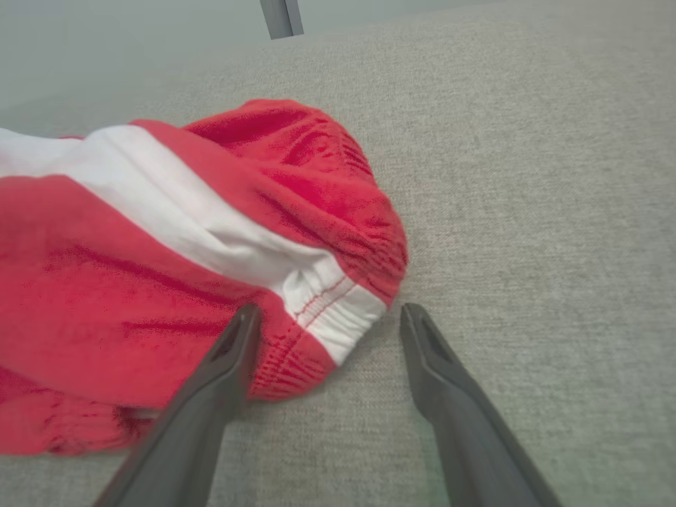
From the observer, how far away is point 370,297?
0.306ft

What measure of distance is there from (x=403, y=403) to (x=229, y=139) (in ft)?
0.34

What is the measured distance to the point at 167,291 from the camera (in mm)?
97

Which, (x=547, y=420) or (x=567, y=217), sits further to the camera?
(x=567, y=217)

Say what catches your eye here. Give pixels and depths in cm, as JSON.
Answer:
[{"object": "white hem", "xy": [329, 317], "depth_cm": 9.3}, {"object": "red garment", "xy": [84, 267], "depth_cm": 9.4}]

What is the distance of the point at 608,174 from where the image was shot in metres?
0.14

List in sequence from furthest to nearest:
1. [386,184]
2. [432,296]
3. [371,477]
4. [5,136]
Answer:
[5,136] → [386,184] → [432,296] → [371,477]

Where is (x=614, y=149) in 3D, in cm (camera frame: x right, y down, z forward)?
(11.1, -4.2, 14.5)

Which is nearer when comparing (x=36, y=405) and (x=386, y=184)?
(x=36, y=405)

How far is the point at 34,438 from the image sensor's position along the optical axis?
0.271ft

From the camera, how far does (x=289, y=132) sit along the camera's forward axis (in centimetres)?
11.5

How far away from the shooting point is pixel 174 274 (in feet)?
0.31

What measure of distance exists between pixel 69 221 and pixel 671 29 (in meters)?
0.32

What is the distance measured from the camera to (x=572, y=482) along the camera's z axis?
8.0 cm

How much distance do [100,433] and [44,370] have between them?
0.076ft

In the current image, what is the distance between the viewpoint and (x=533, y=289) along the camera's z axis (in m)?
0.11

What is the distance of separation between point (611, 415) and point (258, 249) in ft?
0.33

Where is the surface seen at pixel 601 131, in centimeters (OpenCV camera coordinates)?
(11.1, -5.2, 15.3)
